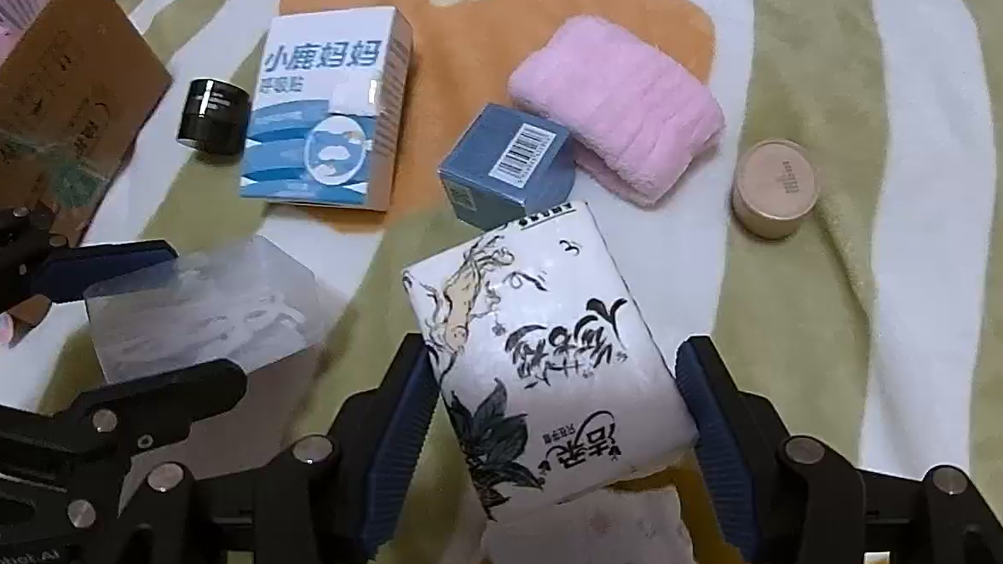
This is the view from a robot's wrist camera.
As seen in the frame, should the small round tan lid be carried up or down to reach the white tissue pack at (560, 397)? Down
Which way must the white tissue pack move to reach the small round tan lid, left or right? Right
Based on the photo, is the white tissue pack narrow enough to grip with fingers that open to 1.9 cm? No
If the white tissue pack stays put, does the small round tan lid need a nudge closer to the camera or farther from the camera to meet it? Closer
